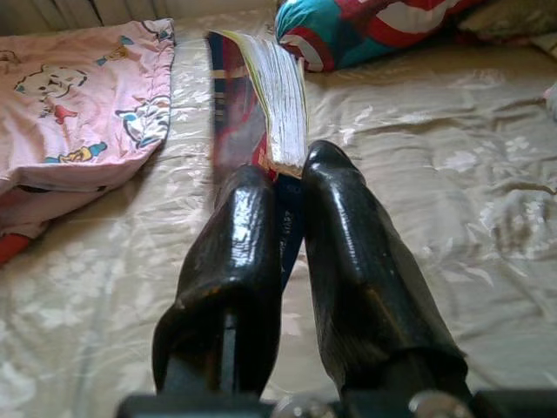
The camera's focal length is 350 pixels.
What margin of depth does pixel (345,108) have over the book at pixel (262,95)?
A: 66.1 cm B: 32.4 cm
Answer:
A
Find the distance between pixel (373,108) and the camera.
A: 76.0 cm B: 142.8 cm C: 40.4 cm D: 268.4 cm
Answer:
A
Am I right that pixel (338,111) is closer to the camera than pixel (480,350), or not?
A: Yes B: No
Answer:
B
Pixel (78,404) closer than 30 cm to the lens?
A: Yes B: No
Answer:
B
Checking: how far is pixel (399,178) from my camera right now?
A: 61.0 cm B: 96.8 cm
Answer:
A
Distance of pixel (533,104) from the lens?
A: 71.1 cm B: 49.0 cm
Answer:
A
